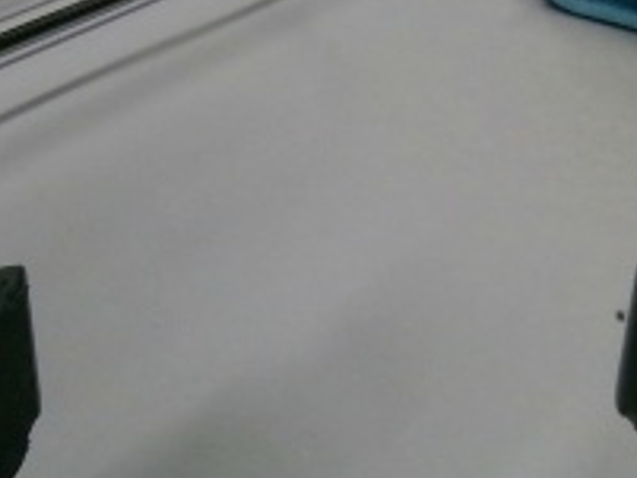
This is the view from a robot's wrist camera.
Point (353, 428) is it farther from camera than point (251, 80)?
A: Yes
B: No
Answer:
B
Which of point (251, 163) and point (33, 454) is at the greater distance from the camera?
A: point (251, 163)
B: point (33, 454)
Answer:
A
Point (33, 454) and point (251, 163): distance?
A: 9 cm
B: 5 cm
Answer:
A
